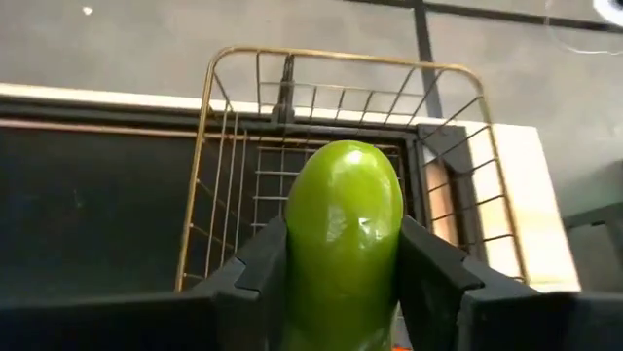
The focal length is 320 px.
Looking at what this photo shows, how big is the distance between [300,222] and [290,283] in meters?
0.017

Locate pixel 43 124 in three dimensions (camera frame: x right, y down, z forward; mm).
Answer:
(-287, -55, 329)

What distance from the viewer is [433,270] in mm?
70

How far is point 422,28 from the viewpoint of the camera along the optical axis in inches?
65.22

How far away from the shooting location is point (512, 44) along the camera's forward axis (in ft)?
5.630

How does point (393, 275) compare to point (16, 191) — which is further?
point (16, 191)

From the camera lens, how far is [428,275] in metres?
0.072

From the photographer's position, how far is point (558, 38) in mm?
1781

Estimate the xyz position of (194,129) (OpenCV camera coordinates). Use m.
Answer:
(-0.133, -0.052, 0.346)

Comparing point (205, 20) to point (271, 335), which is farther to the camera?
point (205, 20)

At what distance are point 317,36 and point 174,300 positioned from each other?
1.616m

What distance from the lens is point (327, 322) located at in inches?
3.32

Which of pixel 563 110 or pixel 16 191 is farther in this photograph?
pixel 563 110

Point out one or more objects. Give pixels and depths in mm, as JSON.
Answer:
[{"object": "green cucumber", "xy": [343, 234], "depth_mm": 84}]

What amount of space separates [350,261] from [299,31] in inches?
62.03

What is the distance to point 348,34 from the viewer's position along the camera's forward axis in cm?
154.1

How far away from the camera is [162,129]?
343mm

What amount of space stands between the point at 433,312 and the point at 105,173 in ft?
1.162
